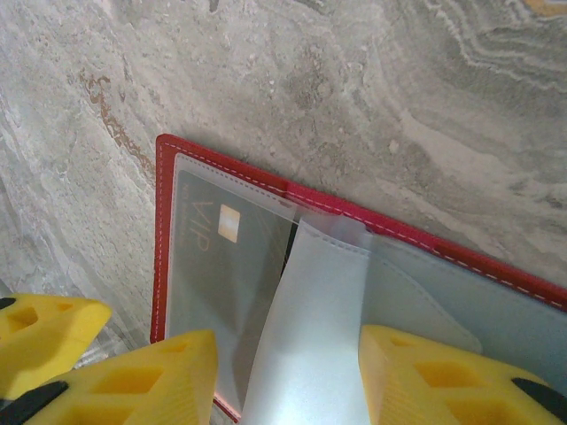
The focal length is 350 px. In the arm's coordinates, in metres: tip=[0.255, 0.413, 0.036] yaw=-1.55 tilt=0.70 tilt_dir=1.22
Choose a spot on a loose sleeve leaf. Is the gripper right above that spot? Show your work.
Loose sleeve leaf: at (310, 283)
Going straight down, the gripper lands at: (296, 337)
Offset right in the picture: about 0.004 m
Offset up in the picture: about 0.017 m
Picture right, in the arm's axes = (cos(yaw), sin(yaw)) = (cos(-1.55), sin(-1.55)) = (0.021, -1.000)
Picture up, in the arm's axes = (-sin(yaw), cos(yaw)) = (1.000, 0.021)
Move = offset right * picture right + offset up * picture up = 0.004 * (0.021, -1.000) + 0.017 * (1.000, 0.021) = (0.017, -0.004) m
Target = tip + move = (0.255, 0.413) + (0.017, -0.004) = (0.272, 0.409) m
Distance to move = sqrt(0.017^2 + (-0.004)^2) = 0.017 m
Lined up (within 0.02 m)? 0.017 < 0.02, so yes
